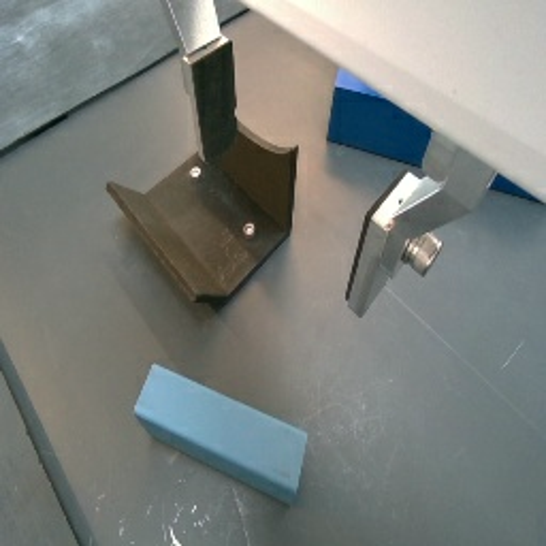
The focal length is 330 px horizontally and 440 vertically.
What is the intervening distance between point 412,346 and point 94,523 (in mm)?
237

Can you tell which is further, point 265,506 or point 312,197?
point 312,197

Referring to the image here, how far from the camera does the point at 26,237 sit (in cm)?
29.8

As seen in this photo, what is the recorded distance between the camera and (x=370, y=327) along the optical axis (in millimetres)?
263

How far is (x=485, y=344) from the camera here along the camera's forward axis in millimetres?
258

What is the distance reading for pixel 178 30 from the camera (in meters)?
0.14

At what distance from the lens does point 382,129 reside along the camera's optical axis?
1.081 feet

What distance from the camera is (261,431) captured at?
18.9cm

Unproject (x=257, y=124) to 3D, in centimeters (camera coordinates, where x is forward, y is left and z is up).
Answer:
(37.0, 1.1, 12.4)

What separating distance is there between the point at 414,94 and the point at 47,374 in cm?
27.4

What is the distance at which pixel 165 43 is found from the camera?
0.42 m

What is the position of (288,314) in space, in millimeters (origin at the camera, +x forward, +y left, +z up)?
(267, -18, -25)

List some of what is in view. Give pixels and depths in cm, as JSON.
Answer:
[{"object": "fixture", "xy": [210, 220], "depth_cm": 30.0}]

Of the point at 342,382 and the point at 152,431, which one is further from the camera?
the point at 342,382

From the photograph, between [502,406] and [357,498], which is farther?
[502,406]

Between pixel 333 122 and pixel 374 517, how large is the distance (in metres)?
0.27

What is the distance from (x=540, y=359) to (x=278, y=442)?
0.704ft

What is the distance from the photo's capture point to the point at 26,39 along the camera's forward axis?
348 millimetres
